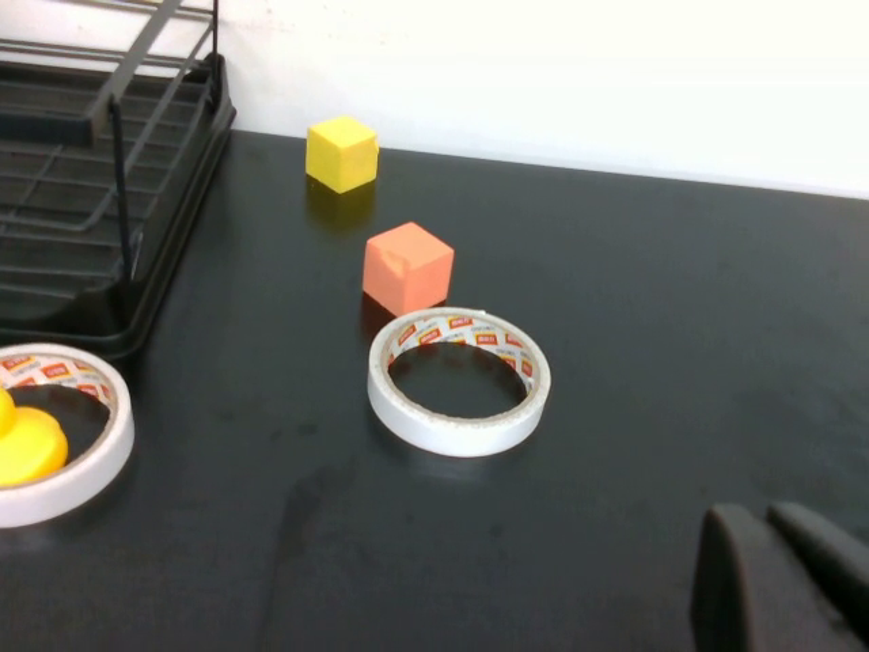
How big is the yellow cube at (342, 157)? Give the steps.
Actual size ≈ 5.7 cm
Edges: (342, 117), (342, 192)
Size in pixels = 192 - 117 = 75 px
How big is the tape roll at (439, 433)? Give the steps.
Actual size ≈ 10.4 cm
Edges: (368, 377), (548, 387)
Size in pixels = √((548 - 368)² + (387 - 377)²) = 180 px
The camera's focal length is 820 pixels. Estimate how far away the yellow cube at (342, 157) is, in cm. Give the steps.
Distance = focal length · actual size / size in pixels = 820 · 5.7 / 75 = 62.3 cm
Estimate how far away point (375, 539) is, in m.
0.385
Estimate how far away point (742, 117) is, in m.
0.699
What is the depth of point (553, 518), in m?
0.413
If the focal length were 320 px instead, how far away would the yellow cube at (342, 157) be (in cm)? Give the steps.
Distance = focal length · actual size / size in pixels = 320 · 5.7 / 75 = 24.3 cm
